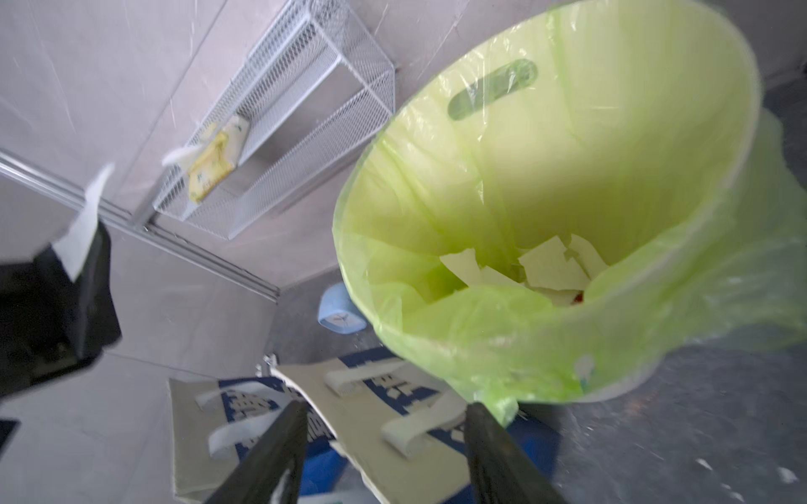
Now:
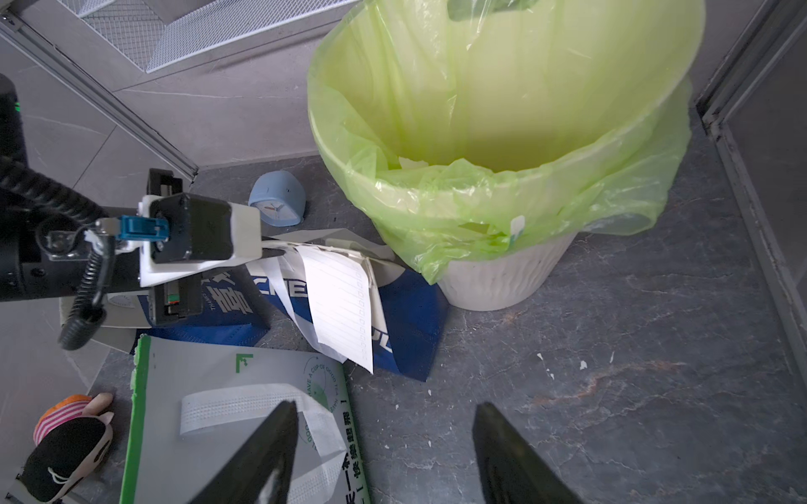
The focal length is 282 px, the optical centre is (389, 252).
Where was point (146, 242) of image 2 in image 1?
moved
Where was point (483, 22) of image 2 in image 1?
[488, 112]
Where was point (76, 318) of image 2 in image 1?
moved
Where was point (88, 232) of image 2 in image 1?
moved
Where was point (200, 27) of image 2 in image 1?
[261, 192]
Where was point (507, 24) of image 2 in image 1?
[513, 105]
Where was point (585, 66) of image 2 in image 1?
[617, 116]
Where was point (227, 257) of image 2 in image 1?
moved
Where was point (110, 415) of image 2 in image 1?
out of view
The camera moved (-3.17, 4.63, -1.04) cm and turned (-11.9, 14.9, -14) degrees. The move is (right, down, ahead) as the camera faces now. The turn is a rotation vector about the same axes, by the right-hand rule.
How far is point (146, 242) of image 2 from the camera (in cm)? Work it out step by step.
In image 1: it moved, so can't triangulate
Depth by eye ~ 15.9 cm
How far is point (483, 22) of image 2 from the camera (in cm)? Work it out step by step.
In image 1: (488, 112)
Lens distortion: small, but non-square pixels can throw off triangulation
Depth by eye ~ 28.0 cm
